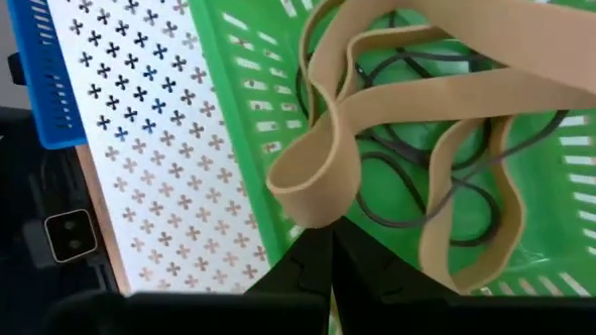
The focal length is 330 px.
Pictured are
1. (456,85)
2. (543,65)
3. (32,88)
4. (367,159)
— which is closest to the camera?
(543,65)

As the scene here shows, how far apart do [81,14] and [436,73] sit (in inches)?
6.58

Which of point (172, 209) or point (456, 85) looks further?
point (172, 209)

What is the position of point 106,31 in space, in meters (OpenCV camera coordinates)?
(-0.093, -0.066, 0.159)

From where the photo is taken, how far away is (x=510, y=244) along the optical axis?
12.1 cm

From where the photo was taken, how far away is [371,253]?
7.5 centimetres

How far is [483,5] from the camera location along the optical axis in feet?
0.31

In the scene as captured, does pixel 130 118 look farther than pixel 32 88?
No

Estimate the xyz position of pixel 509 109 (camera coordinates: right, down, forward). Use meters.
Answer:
(0.070, -0.019, 0.108)

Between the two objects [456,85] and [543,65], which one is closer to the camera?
[543,65]

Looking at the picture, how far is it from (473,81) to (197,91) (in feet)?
0.38

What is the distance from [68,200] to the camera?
0.32 metres

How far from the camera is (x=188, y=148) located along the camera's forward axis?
6.21 inches

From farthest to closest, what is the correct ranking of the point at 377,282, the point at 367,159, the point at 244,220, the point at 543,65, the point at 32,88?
the point at 32,88, the point at 244,220, the point at 367,159, the point at 543,65, the point at 377,282

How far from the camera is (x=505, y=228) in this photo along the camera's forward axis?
0.412 ft

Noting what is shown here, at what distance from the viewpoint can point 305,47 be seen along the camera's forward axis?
0.12 metres

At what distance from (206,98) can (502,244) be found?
0.14 meters

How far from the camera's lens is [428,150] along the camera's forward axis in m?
0.13

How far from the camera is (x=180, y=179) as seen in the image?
160mm

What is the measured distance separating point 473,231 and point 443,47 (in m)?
0.07

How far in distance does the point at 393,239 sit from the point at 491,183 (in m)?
0.04

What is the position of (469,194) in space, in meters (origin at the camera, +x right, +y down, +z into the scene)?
(0.069, 0.011, 0.130)

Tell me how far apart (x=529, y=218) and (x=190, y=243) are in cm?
15.1
